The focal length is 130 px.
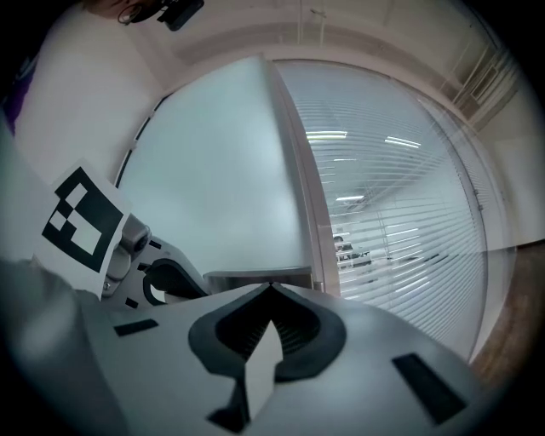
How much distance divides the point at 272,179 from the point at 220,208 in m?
0.16

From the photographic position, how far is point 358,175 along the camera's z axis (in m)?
0.30

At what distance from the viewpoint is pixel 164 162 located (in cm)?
40.8

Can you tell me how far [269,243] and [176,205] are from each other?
31.3 centimetres

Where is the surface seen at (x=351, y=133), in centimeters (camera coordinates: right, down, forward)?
(26.2, -28.5, 33.9)

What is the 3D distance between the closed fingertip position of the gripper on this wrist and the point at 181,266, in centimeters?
11.0

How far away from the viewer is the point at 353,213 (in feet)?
0.92

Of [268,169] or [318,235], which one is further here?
[268,169]

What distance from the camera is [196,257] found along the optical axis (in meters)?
0.30

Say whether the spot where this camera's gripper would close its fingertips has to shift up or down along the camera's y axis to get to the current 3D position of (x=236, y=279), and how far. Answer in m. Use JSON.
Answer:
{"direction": "down", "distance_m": 0.032}

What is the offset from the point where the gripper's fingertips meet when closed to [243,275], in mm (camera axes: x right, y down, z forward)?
(-33, 26, 63)

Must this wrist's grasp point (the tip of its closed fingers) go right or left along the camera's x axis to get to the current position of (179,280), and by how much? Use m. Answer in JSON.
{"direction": "left", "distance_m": 0.110}

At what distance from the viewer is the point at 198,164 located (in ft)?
1.24

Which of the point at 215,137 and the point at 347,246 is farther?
the point at 215,137

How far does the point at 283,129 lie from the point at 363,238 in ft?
1.31

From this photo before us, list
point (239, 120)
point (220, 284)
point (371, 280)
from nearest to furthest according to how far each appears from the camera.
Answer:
1. point (220, 284)
2. point (371, 280)
3. point (239, 120)

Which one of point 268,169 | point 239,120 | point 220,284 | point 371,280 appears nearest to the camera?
point 220,284

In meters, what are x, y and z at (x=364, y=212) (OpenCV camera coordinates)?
(0.227, -0.017, 0.278)

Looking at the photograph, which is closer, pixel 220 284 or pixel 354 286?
pixel 220 284

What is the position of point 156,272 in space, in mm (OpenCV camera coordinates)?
(-144, 67, 121)

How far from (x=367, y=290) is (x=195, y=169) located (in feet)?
1.95

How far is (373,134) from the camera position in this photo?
334 mm

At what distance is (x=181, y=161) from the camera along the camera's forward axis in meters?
0.39

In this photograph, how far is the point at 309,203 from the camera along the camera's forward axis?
0.28 meters

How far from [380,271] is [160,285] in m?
0.43

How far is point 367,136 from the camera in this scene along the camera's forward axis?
33.3 centimetres

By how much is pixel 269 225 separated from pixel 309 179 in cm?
14.7
